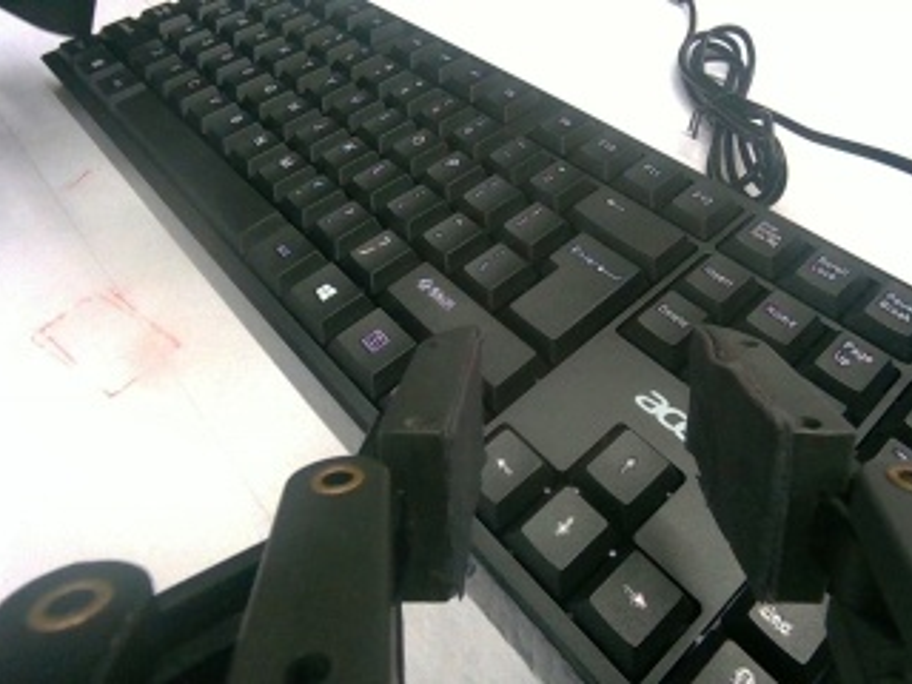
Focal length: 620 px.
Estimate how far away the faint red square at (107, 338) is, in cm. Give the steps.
True size ≈ 2.6 cm
Endpoints: (79, 375), (133, 305)
Size in pixels = √((133 - 79)² + (375 - 305)²) = 88 px
Depth = focal length × true size / size in pixels = 620 × 2.6 / 88 = 18.3 cm
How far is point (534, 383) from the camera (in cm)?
15.2
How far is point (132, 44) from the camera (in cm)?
26.7
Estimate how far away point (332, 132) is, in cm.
21.5
